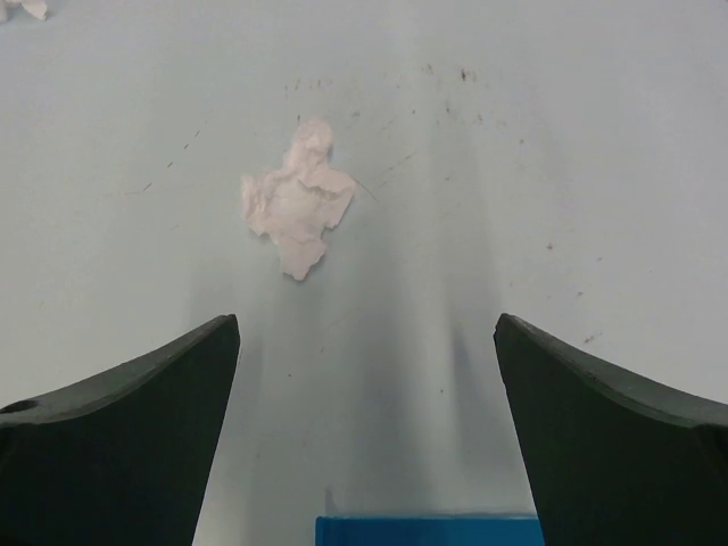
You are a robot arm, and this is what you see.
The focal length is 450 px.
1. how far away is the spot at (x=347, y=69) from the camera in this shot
28.8 centimeters
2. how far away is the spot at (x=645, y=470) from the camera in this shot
6.9 centimeters
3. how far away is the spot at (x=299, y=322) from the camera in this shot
21.6 centimeters
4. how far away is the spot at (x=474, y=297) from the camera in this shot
21.3 centimeters
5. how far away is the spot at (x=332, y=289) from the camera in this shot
22.2 centimeters
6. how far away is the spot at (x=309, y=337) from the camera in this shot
21.3 centimeters
